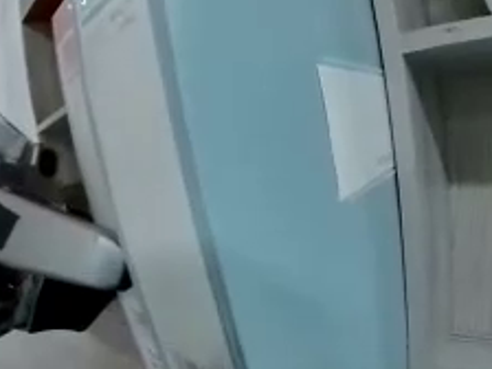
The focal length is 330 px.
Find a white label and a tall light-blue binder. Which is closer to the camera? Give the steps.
White label: at (352, 93), depth ≈ 14.8 cm
Tall light-blue binder: at (227, 29), depth ≈ 8.8 cm
Comparison: 8.8 < 14.8
Answer: tall light-blue binder
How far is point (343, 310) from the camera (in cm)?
14.5
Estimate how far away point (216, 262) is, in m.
0.089
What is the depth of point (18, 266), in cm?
12.5
